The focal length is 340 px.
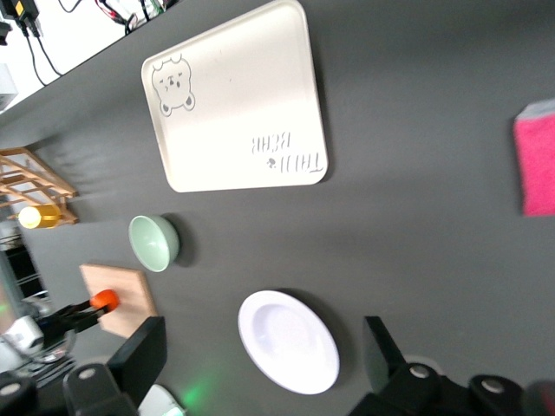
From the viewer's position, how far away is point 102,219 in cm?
94.7

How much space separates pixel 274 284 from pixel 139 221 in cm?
34.4

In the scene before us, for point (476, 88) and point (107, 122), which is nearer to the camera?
point (476, 88)

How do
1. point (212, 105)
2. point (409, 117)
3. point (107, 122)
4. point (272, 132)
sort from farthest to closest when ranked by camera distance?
point (107, 122)
point (212, 105)
point (272, 132)
point (409, 117)

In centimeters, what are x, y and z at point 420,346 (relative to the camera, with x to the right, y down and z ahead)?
(21.6, 21.3, 51.7)

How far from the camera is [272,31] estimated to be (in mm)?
497

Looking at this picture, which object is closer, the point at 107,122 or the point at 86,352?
the point at 107,122

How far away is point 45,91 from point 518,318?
117.0cm

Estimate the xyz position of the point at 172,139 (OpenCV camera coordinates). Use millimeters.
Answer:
(-223, -142, 685)

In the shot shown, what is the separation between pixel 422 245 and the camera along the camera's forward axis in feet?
1.54

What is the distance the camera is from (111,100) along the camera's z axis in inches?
30.11

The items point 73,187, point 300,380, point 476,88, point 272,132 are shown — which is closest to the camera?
point 476,88

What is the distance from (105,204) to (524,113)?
0.93 meters

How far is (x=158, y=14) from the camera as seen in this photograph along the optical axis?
61.2 centimetres

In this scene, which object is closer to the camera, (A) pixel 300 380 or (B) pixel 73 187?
(A) pixel 300 380

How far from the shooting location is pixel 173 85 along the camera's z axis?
0.64m

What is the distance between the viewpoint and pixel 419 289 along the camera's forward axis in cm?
49.2

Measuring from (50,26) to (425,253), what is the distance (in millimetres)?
994

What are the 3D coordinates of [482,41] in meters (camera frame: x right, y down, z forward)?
(0.223, -0.186, 0.367)

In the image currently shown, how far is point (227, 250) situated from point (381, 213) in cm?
34.0

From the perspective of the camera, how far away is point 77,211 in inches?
40.16

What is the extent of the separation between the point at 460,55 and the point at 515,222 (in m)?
0.21

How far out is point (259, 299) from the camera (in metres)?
0.64
